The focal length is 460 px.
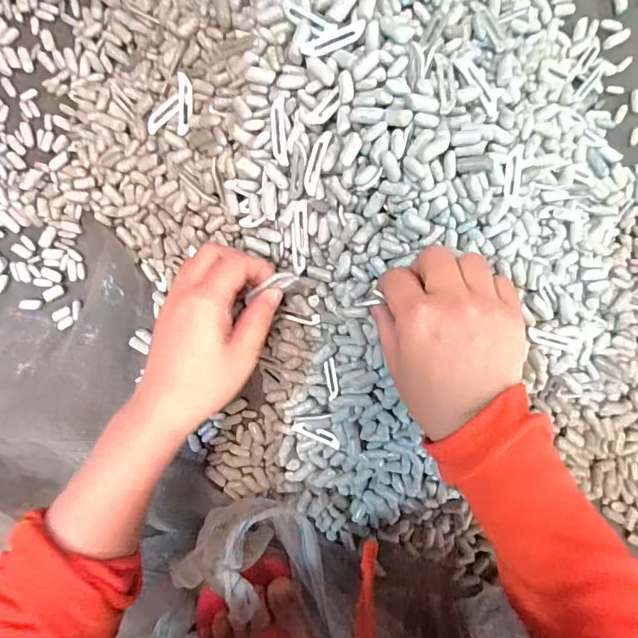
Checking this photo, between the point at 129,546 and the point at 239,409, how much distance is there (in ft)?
0.511

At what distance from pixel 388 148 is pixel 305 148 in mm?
53

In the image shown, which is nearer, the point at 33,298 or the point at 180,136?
the point at 180,136

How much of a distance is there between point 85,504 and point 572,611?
250mm

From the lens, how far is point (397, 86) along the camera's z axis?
27.1cm

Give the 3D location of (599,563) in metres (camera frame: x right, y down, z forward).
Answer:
(0.136, 0.118, 0.220)

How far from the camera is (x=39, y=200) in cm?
38.5

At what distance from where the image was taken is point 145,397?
0.274 meters

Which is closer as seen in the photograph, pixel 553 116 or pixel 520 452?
pixel 520 452

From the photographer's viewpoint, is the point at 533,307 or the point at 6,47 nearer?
the point at 533,307

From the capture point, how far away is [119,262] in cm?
37.6

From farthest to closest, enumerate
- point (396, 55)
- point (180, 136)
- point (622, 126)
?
point (622, 126)
point (180, 136)
point (396, 55)

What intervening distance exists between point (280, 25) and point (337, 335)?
21.2 centimetres

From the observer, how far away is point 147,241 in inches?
14.56

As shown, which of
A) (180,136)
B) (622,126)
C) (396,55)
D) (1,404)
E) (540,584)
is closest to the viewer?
(540,584)

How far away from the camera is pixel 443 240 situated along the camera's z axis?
0.312 m

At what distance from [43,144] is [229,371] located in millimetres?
275

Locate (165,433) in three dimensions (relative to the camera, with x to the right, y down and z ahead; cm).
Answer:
(-9.0, 6.7, 26.6)

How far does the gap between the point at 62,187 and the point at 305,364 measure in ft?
0.816

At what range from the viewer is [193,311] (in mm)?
276

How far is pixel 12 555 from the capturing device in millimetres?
240

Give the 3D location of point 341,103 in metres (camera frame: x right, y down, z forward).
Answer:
(0.014, -0.130, 0.275)

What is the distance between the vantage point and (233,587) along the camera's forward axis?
31.5cm
